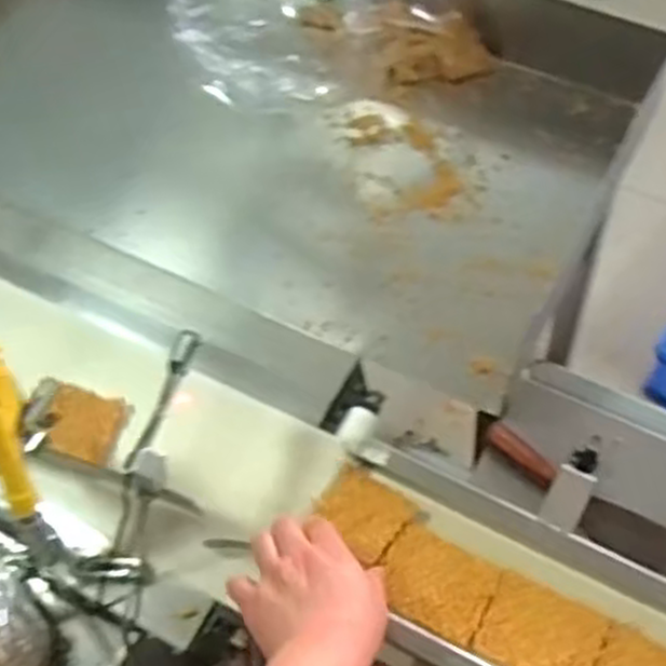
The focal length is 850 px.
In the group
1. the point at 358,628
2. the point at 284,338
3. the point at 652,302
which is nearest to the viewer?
the point at 358,628

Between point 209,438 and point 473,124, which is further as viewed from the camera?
point 473,124

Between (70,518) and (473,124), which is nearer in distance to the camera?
(70,518)

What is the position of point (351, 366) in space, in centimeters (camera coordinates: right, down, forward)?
(1.7, 3.1, 76.8)

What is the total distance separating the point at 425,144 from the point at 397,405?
0.978ft

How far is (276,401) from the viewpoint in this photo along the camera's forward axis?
0.73 m

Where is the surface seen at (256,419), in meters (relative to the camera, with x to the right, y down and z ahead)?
(-0.065, 0.074, 0.725)

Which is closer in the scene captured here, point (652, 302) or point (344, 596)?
point (344, 596)

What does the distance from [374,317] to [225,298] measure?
0.478ft

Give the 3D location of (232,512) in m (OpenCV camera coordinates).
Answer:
(-0.083, 0.148, 0.700)

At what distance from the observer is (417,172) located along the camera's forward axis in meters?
0.87

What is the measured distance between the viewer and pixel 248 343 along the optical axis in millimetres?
783

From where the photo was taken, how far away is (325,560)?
1.905 ft

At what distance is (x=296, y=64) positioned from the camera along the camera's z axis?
34.74 inches

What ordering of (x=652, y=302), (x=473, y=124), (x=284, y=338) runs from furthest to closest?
(x=652, y=302) → (x=473, y=124) → (x=284, y=338)

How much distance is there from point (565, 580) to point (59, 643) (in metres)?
0.46

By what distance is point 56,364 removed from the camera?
31.46 inches

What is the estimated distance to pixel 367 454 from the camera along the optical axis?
2.276 feet

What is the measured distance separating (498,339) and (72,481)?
1.282 ft

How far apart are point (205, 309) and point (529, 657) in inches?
16.95

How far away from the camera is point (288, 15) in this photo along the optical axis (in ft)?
3.22

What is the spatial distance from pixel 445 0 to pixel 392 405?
42.2 centimetres

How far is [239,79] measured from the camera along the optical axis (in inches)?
34.86
